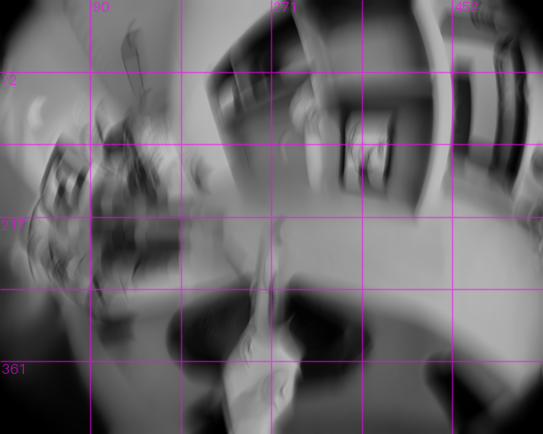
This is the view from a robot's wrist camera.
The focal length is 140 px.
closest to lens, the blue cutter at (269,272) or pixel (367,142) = The blue cutter at (269,272).
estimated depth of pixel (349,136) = 35.7 cm.
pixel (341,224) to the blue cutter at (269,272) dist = 22.4 cm.
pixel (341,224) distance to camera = 27.8 cm.
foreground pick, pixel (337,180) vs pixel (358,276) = Pixel (358,276).
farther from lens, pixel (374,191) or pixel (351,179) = Pixel (351,179).
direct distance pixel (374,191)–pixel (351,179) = 9.0 cm.
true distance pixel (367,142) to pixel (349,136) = 5.6 cm.
